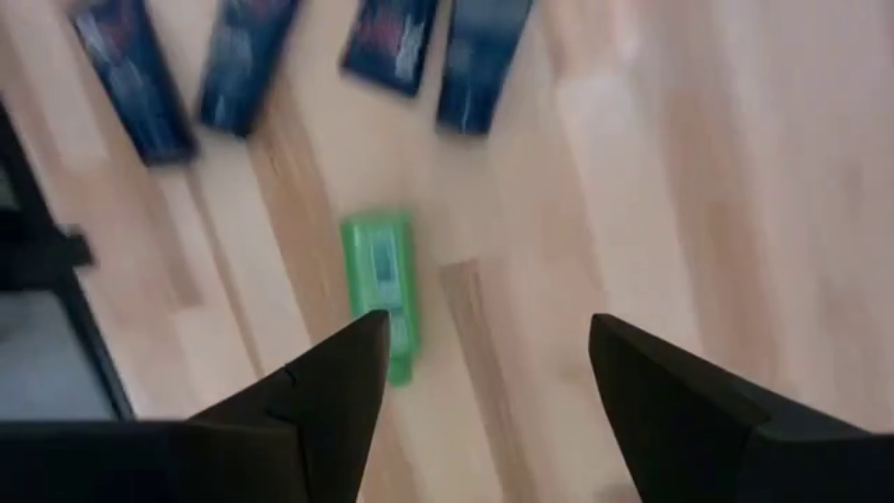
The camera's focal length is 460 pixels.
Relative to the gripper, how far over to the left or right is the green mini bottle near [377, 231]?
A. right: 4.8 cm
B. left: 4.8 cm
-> B. left: 4.8 cm
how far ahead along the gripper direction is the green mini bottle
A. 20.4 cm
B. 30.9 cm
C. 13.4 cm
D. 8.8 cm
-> C. 13.4 cm
